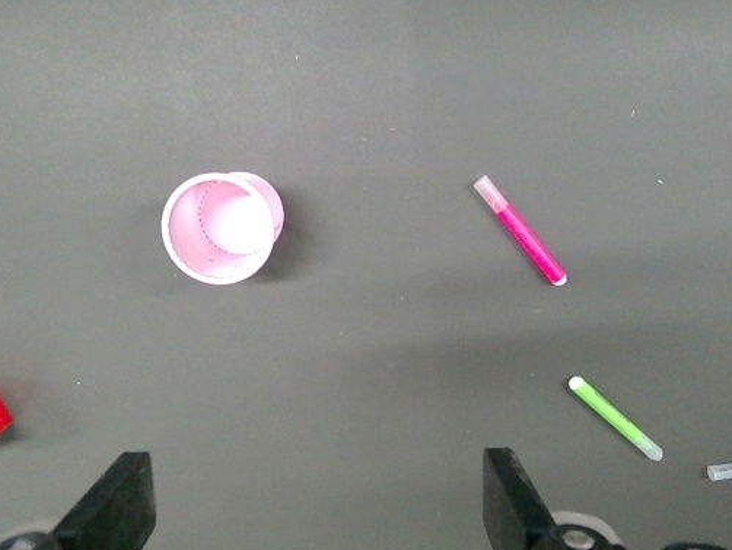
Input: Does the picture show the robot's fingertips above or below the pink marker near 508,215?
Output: below
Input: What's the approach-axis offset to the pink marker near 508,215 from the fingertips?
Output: ~386 millimeters
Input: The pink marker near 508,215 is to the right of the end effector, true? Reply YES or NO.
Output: YES
